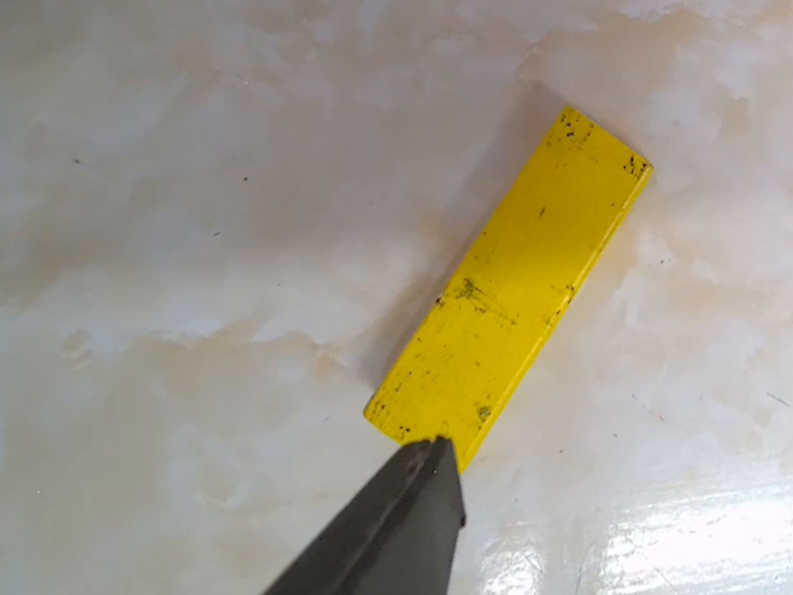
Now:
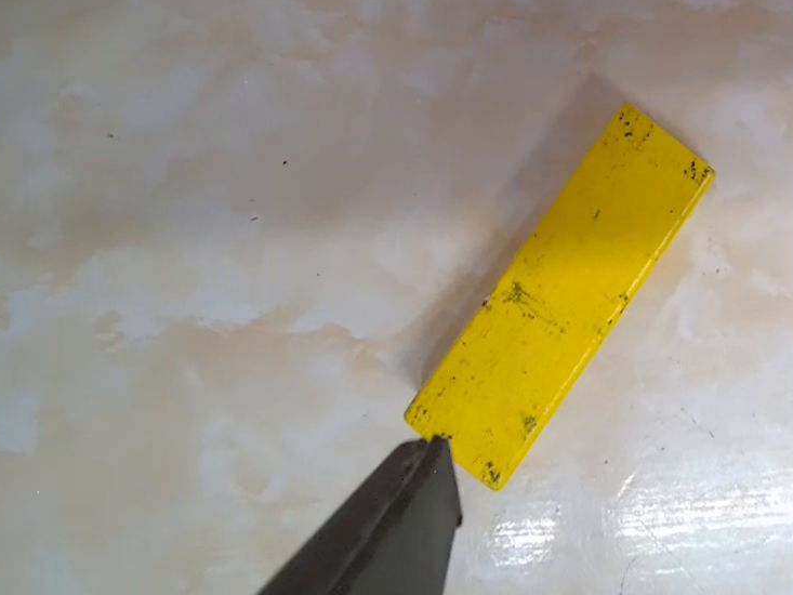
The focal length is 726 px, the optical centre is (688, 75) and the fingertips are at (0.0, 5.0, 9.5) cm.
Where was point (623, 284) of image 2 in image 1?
[570, 275]
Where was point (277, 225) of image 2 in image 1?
[239, 239]
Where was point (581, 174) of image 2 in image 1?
[527, 174]
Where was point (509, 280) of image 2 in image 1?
[460, 277]
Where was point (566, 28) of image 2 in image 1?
[511, 41]
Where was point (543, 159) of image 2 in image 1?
[492, 164]
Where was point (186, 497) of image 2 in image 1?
[153, 507]
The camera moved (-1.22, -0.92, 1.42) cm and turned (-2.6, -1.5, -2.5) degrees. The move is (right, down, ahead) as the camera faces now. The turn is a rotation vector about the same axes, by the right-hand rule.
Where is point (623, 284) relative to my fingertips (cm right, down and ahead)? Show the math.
Same point in image 1: (570, 275)
Lens distortion: small
With the camera's turn undone = (570, 275) rotated by (2.6, 1.5, 2.5) degrees = (583, 234)
Shift in y = 234 - 284 = -50 px
Pixels from centre = 234 - 75 = 159 px
Depth = (focal length * move down - pixels from centre * move ahead) / shift = (726 * (-0.92) - 159 * 1.42) / (-50) = (-667.92 - 225.78) / (-50) = -893.7 / (-50) = 17.9 cm
Right of the camera: about -1.6 cm
Down from the camera: about 4.8 cm
From the fingertips = (right, down, depth) - fingertips = (-1.6, 4.8, 17.9) - (0.0, 5.0, 9.5) = (-1.6, -0.2, 8.4) cm
Between the fingers? no
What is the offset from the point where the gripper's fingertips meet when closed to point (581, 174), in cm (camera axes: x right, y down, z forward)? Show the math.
Same point in image 1: (527, 174)
Lens distortion: small
With the camera's turn undone = (527, 174) rotated by (2.6, 1.5, 2.5) degrees = (544, 134)
Shift in y = 134 - 174 = -40 px
Pixels from centre = 134 - 75 = 59 px
Depth = (focal length * move down - pixels from centre * move ahead) / shift = (726 * (-0.92) - 59 * 1.42) / (-40) = (-667.92 - 83.78) / (-40) = -751.7 / (-40) = 18.8 cm
Right of the camera: about -2.8 cm
Down from the camera: about 2.4 cm
From the fingertips = (right, down, depth) - fingertips = (-2.8, 2.4, 18.8) - (0.0, 5.0, 9.5) = (-2.8, -2.6, 9.3) cm
Between the fingers? no
